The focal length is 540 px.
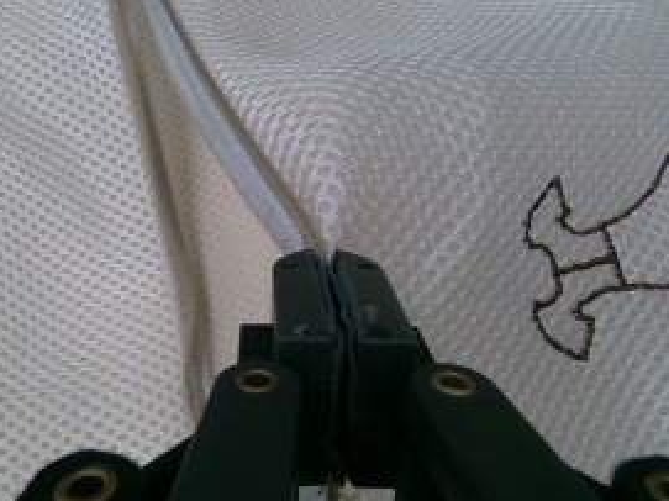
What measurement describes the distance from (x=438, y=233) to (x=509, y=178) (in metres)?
0.031

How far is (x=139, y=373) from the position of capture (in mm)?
154

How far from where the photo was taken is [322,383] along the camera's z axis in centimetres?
8.2

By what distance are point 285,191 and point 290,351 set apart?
86 mm

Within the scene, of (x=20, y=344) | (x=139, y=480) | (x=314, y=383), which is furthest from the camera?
(x=20, y=344)

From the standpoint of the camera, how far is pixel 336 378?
8.5 centimetres

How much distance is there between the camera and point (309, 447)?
0.080 metres

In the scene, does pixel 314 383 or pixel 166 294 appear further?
pixel 166 294

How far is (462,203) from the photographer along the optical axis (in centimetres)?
16.6

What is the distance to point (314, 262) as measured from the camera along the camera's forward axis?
4.74 inches

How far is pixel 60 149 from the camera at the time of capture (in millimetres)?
175

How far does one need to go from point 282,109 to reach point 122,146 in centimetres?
5.8

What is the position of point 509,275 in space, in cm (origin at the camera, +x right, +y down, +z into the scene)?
(5.3, 0.8, 17.3)

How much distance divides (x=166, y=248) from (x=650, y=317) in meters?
0.154

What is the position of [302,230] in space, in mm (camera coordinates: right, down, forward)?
(-10, -6, 153)

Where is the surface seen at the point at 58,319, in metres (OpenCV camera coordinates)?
(-0.088, 0.022, 0.160)

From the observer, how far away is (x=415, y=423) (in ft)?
0.239

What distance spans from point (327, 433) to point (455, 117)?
0.118 meters

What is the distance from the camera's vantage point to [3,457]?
0.131 m

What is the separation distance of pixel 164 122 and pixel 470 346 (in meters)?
0.129

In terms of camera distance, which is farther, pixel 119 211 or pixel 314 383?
pixel 119 211

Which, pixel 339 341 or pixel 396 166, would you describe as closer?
pixel 339 341

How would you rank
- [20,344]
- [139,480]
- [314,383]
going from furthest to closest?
[20,344]
[314,383]
[139,480]
